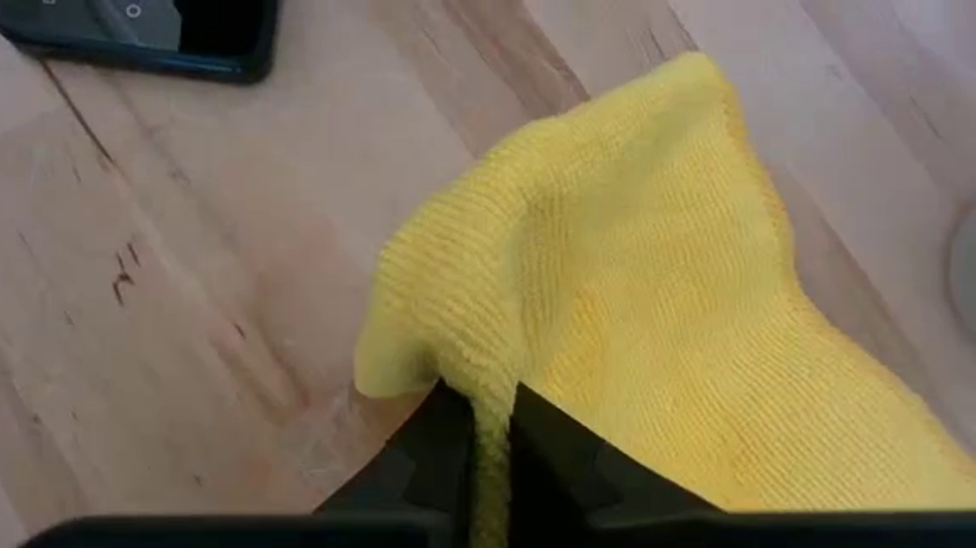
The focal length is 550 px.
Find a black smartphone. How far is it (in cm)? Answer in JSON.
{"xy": [188, 36], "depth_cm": 15.3}
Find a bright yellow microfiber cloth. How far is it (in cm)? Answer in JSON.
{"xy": [587, 278], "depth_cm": 14.3}
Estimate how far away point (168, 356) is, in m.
0.14
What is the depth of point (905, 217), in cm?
17.9
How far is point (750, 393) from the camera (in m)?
0.15
